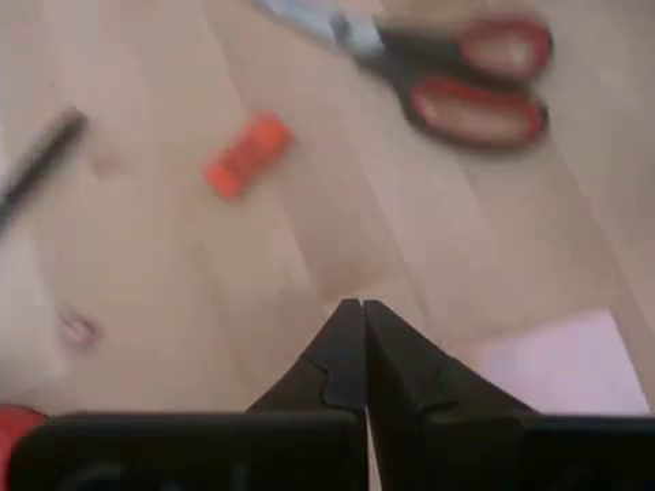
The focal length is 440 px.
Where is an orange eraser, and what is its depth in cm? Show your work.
Pixel: (254, 150)
Opposite edges: (214, 188), (281, 122)
Size in pixels = sqrt((281 - 214)^2 + (188 - 122)^2) = 94 px
Actual size ≈ 5.0 cm
Distance from the camera = focal length * actual size / size in pixels = 440 * 5.0 / 94 = 23.4 cm
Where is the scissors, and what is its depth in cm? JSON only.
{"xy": [470, 104], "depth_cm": 22.6}
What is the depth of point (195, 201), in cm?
23.7
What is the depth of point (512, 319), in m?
0.210
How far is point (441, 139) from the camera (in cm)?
22.5
